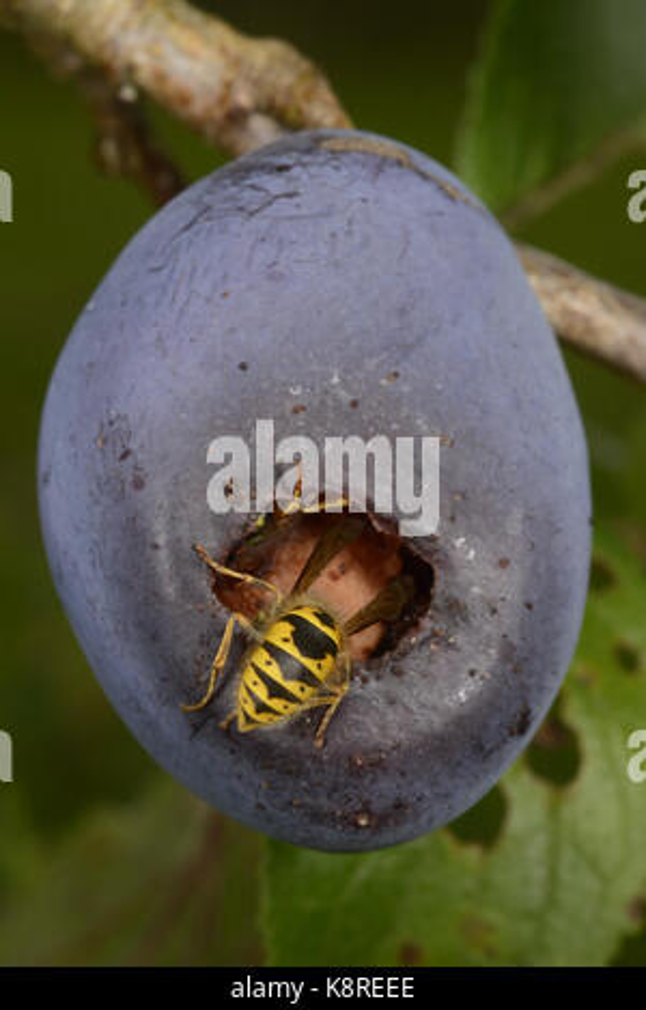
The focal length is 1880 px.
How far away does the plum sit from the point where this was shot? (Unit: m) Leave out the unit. 0.126
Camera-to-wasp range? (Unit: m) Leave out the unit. 0.125
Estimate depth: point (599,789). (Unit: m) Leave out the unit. 0.171
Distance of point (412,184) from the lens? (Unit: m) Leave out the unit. 0.138
